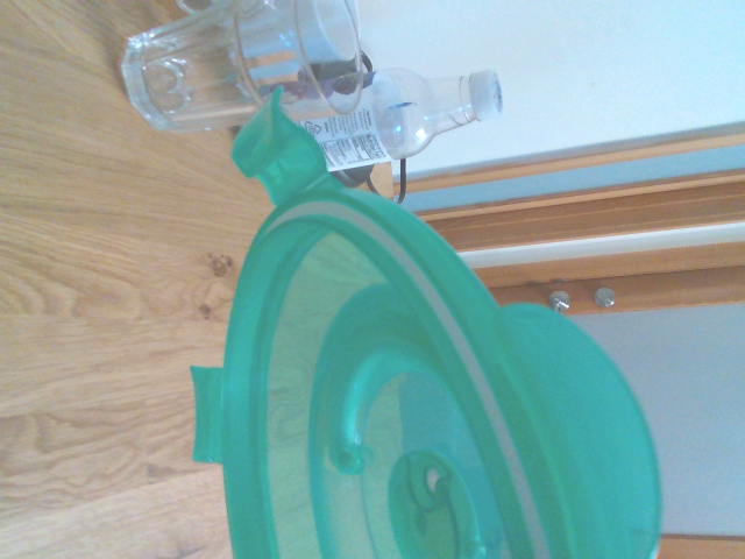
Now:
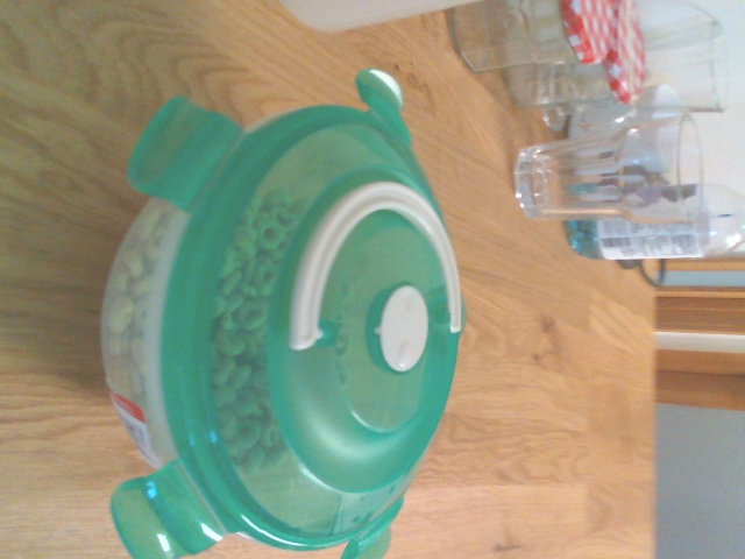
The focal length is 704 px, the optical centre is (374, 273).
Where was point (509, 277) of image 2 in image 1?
[135, 212]
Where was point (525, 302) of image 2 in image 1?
[173, 241]
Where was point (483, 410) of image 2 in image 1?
[105, 395]
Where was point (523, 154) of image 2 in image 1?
[134, 42]
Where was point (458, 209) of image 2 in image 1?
[2, 120]
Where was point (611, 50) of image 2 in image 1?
out of view
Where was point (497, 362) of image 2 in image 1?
[127, 327]
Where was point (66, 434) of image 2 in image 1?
out of view
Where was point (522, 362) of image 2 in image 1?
[177, 320]
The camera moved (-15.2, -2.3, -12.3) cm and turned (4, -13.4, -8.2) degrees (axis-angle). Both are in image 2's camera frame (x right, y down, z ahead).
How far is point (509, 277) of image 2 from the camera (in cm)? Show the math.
Same point in image 1: (135, 212)
Lens distortion: small
With the camera's turn undone = (135, 212) rotated by (-4, 13.4, 8.2) degrees = (315, 243)
Shift in x = 315 - 509 = -194 px
Pixels from centre = 315 - 374 = -59 px
Depth = (focal length * move right - pixels from centre * move ahead) / shift = (704 * (-15.2) - (-59) * (-12.3)) / (-194) = (-10700.8 - 725.7) / (-194) = -11426.5 / (-194) = 58.9 cm
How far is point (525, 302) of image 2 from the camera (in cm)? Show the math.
Same point in image 1: (173, 241)
Lens distortion: small
With the camera's turn undone = (173, 241) rotated by (-4, 13.4, 8.2) degrees = (345, 275)
Shift in x = 345 - 525 = -180 px
Pixels from centre = 345 - 374 = -29 px
Depth = (focal length * move right - pixels from centre * move ahead) / shift = (704 * (-15.2) - (-29) * (-12.3)) / (-180) = (-10700.8 - 356.7) / (-180) = -11057.5 / (-180) = 61.4 cm
